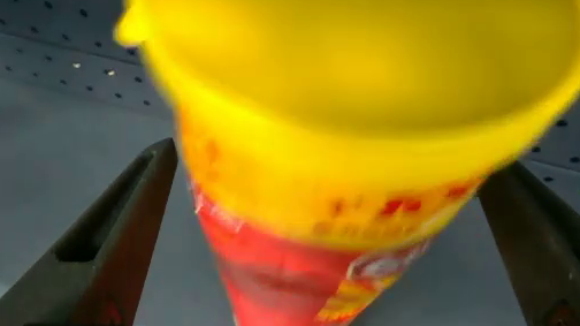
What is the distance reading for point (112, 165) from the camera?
29.3 centimetres

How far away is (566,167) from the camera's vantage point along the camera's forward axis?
25.6 cm

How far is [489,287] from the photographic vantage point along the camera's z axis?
0.257 metres

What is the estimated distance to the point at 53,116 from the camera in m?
0.319

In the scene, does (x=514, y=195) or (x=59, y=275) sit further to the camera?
(x=514, y=195)

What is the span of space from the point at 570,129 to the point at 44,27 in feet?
1.249

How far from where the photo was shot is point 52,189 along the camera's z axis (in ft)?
0.905

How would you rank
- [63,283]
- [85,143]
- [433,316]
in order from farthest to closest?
[85,143] > [433,316] > [63,283]

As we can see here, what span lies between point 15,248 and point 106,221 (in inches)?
8.46

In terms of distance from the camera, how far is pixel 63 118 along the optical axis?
0.319 m

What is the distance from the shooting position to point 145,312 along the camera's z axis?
231 mm

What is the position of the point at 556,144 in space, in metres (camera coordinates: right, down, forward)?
(0.173, -0.012, 0.244)

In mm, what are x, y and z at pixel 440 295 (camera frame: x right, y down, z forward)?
(100, 89, 251)

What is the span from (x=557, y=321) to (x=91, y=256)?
100mm

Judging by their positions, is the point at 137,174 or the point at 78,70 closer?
the point at 137,174

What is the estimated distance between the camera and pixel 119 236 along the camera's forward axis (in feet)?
0.275

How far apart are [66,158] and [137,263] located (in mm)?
243
